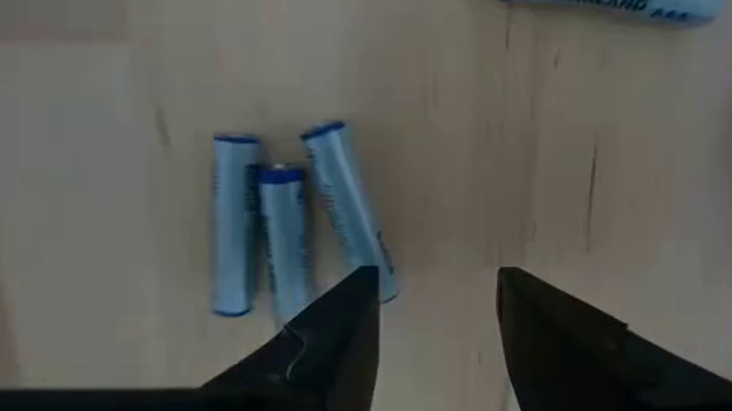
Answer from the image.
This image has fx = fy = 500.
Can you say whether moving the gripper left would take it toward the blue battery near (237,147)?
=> yes
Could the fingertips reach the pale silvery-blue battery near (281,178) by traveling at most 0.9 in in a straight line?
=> no
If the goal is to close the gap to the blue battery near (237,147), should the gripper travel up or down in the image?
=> up
